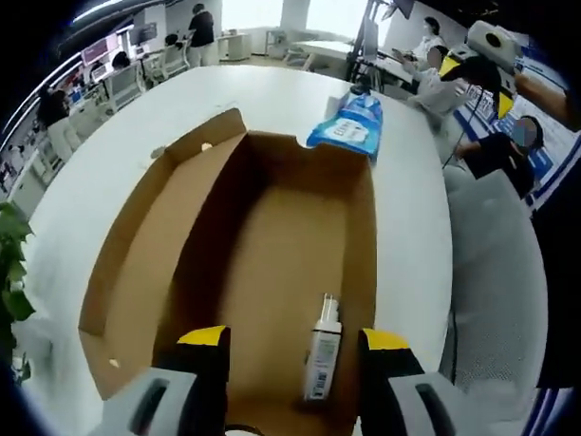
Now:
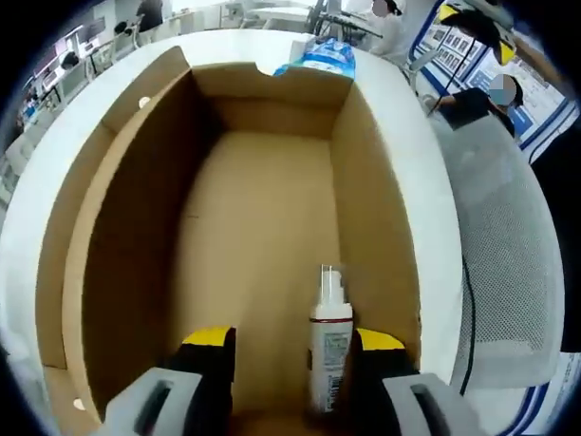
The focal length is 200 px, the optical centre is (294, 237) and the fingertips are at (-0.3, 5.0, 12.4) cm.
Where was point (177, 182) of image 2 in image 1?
[232, 222]
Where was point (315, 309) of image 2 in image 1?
[316, 323]
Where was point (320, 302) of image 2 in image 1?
[320, 318]
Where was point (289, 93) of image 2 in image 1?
[319, 162]
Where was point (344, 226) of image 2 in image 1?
[346, 269]
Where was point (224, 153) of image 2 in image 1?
[268, 202]
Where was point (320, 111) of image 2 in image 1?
[342, 178]
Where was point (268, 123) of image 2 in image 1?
[303, 181]
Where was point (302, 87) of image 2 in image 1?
[329, 159]
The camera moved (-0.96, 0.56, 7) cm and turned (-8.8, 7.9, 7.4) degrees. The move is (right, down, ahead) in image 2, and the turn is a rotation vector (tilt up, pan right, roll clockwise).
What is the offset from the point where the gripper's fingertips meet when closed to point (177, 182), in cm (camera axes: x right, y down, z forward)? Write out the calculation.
In image 1: (232, 222)
Lens distortion: too large to triangulate
Estimated depth ≈ 14.8 cm
Right of the camera ≈ -10.2 cm
Down from the camera ≈ -4.8 cm
Offset = (right, down, depth) − fingertips = (-10.2, -4.8, 14.8) − (-0.3, 5.0, 12.4) = (-9.9, -9.8, 2.4) cm
Between the fingers? no
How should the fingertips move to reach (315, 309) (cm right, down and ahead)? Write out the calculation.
In image 1: (316, 323)
Lens distortion: too large to triangulate
Estimated depth ≈ 12.8 cm
Right of the camera ≈ 1.4 cm
Down from the camera ≈ 4.9 cm
Offset = (right, down, depth) − fingertips = (1.4, 4.9, 12.8) − (-0.3, 5.0, 12.4) = (1.7, -0.1, 0.4) cm
Between the fingers? yes
